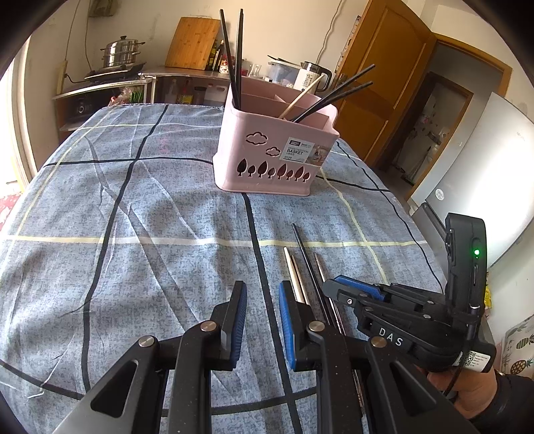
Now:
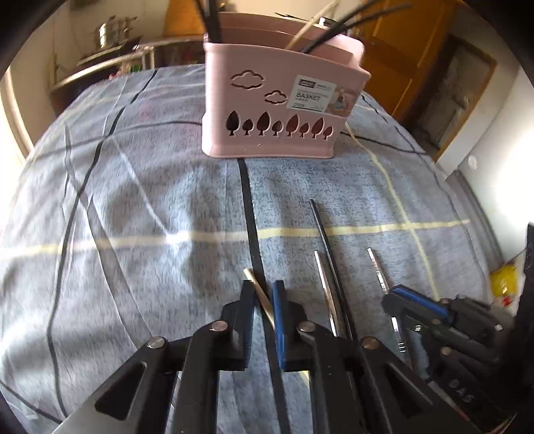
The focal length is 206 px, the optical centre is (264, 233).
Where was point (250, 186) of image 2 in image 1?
[252, 213]
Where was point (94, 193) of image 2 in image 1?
[133, 203]
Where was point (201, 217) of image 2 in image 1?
[221, 229]
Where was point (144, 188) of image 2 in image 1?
[176, 205]
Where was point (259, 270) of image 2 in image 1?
[261, 265]
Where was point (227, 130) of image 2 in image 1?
[237, 172]
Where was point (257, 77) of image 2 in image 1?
[263, 137]
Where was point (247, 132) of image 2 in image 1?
[250, 174]
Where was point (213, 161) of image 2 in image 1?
[225, 193]
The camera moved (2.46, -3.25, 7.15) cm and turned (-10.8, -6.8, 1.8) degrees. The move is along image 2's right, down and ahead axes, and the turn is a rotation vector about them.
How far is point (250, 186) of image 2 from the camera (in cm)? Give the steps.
Match in image 1: (252, 213)
Lens distortion: small
Without the rotation = (252, 213) rotated by (10.8, 6.8, -1.8) degrees = (275, 173)
Parallax in x = 275 − 250 = 25 px
Pixels from centre = 275 − 264 = 11 px
Depth = (focal length × move right − pixels from centre × move ahead) / parallax = (206 × 2.46 − 11 × 7.15) / 25 = (506.76 − 78.65) / 25 = 428.11 / 25 = 17.1 cm
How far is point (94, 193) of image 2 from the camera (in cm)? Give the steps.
Match in image 1: (133, 203)
Lens distortion: too large to triangulate
Depth ≈ 13.7 cm
